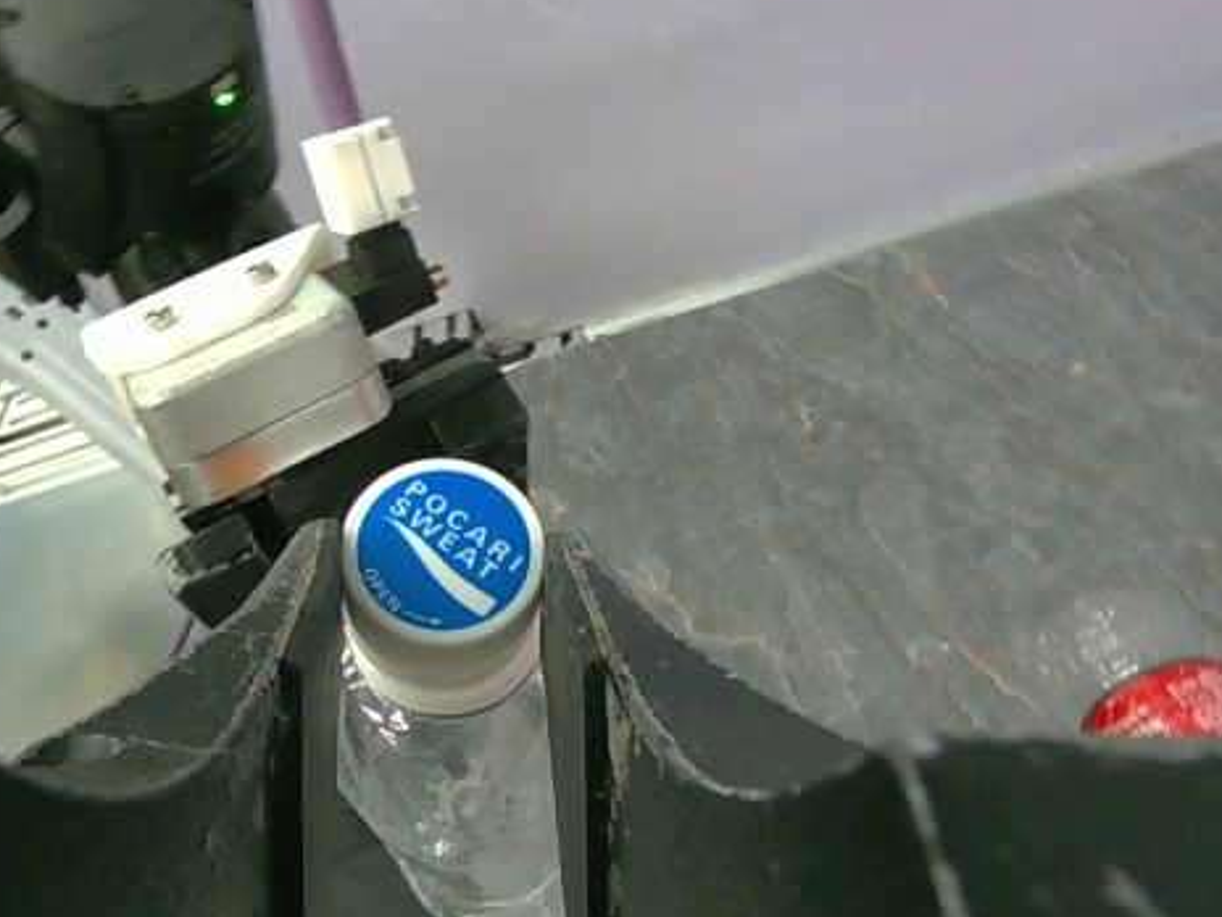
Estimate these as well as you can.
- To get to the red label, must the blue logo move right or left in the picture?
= right
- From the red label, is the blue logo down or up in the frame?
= up
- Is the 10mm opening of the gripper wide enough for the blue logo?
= Nope
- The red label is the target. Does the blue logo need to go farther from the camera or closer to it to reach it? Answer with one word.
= farther
